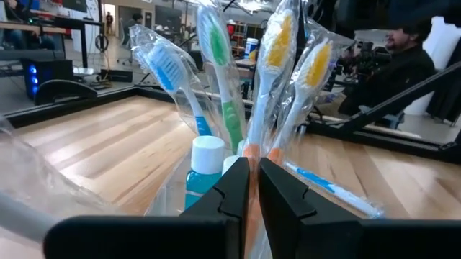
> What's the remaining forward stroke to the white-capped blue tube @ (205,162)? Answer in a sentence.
Projected onto the approach axis, the distance from the fingertips to the white-capped blue tube @ (205,162) comes to 3.9 centimetres.
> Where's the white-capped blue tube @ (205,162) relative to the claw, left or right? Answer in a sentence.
With respect to the fingers, the white-capped blue tube @ (205,162) is located on the left.
